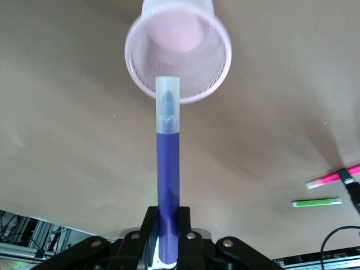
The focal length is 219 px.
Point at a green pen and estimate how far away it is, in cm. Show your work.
Location: (317, 202)
Endpoints: (292, 204), (341, 200)
Span in the image = √((341 - 292)² + (204 - 200)²) = 49 px
True span ≈ 13.7 cm
Distance from the camera = focal length · true span / span in the image = 219 · 13.7 / 49 = 61.2 cm
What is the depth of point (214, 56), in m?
0.23
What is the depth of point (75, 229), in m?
0.78
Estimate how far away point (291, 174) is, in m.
0.51
